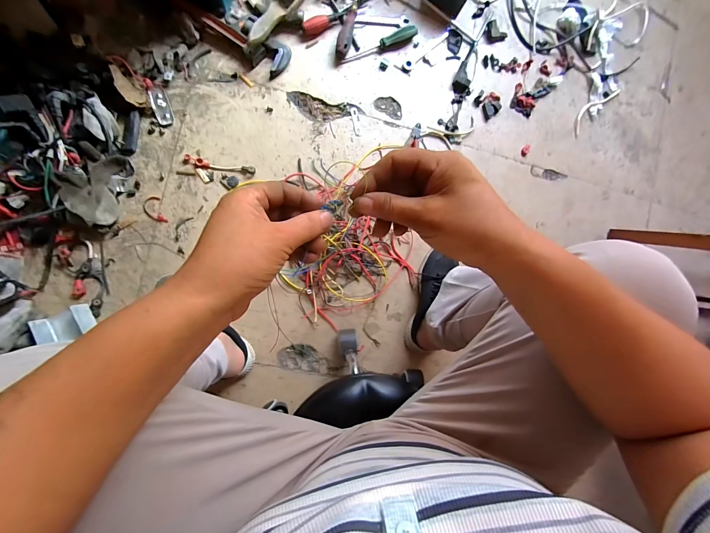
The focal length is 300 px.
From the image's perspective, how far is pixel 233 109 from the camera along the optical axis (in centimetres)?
65.3

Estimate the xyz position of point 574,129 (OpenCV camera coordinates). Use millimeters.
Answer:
(568, -354, 782)

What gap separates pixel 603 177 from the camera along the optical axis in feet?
2.631

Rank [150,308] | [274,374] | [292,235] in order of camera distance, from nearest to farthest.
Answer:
[150,308], [292,235], [274,374]

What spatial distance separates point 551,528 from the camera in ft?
0.564

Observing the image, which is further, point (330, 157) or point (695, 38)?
point (695, 38)

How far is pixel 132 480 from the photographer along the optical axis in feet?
0.729

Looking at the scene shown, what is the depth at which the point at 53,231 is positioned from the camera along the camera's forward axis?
58.6 cm

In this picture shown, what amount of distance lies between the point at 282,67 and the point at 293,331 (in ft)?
1.895

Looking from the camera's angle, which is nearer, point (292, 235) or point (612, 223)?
point (292, 235)

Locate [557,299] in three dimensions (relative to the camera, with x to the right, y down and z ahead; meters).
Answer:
(0.143, 0.023, 0.213)

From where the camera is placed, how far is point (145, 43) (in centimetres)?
63.6

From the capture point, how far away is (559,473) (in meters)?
0.320

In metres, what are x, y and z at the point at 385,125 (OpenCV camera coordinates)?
(0.070, -0.331, 0.709)

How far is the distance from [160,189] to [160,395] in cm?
56.2

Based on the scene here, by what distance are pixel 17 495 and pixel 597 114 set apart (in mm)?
1151

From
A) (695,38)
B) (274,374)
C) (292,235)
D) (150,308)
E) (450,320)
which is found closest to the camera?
(150,308)

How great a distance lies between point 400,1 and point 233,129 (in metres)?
0.507

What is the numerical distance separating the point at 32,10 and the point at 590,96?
3.945 ft

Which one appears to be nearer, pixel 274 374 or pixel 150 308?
pixel 150 308

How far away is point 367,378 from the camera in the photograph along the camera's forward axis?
0.501m

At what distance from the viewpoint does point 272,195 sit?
24.4 centimetres

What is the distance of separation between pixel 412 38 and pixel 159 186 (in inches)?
26.04
